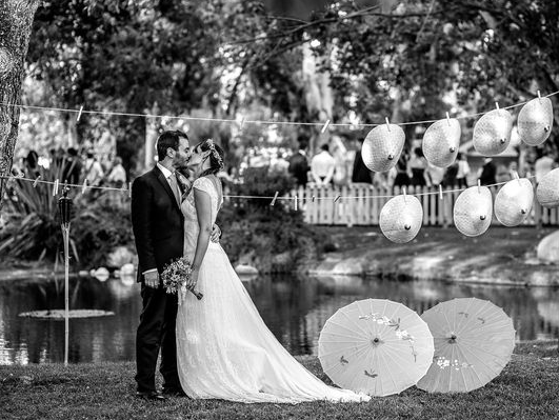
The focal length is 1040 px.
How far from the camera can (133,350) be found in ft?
35.8

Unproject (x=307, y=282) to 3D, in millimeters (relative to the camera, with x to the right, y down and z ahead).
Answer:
(531, 1356, 19514)

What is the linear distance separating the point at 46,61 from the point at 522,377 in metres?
11.6

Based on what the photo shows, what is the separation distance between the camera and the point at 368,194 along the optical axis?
2442cm

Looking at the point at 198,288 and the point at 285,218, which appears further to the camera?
the point at 285,218

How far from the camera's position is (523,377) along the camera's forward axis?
7.68m

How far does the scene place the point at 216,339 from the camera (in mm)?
6786

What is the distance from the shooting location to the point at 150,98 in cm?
2414

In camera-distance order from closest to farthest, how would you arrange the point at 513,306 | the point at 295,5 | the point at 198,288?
the point at 295,5
the point at 198,288
the point at 513,306

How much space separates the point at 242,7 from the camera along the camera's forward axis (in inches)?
730

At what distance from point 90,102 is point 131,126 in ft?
13.0

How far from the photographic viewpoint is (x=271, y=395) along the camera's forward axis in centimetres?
673

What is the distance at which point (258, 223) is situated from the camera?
856 inches

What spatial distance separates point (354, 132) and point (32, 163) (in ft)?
71.4

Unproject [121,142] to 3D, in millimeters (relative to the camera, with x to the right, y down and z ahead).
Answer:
(-4408, -1882, 29221)

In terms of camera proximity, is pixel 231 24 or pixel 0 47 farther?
pixel 231 24

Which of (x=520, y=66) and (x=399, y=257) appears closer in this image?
(x=520, y=66)

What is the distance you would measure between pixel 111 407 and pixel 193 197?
142cm

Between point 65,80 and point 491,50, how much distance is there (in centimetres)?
971

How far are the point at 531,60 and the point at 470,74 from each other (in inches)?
143

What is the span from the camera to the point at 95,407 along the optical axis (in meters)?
6.51

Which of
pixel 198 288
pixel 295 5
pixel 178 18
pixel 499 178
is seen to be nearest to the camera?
pixel 295 5

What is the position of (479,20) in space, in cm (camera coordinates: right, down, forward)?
(318, -301, 1651)
